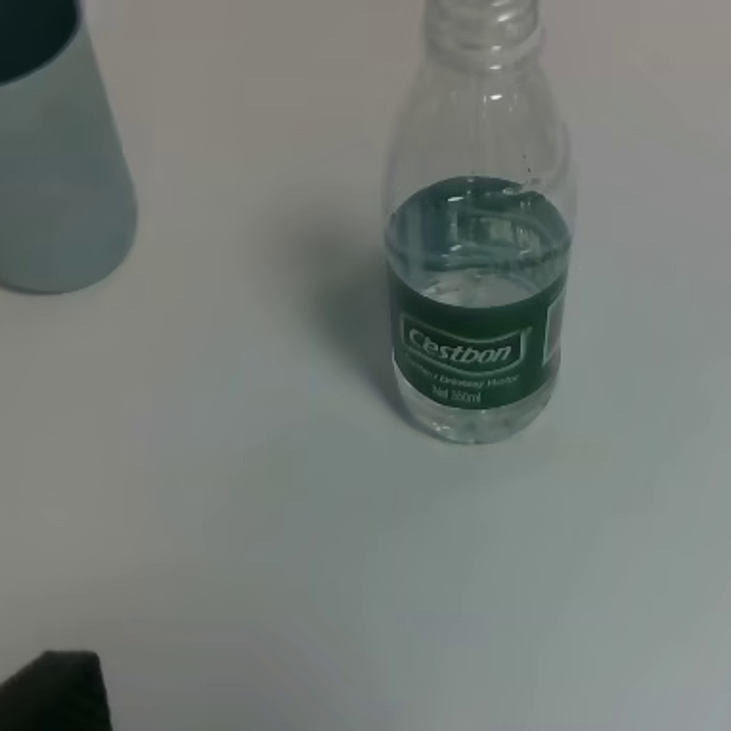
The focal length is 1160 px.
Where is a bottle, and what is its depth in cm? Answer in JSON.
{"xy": [479, 182], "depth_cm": 33.0}
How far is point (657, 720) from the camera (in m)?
0.366
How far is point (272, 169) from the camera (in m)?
0.508
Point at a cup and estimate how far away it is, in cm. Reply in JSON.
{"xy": [58, 180], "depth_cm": 41.2}
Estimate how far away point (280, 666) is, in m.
0.370
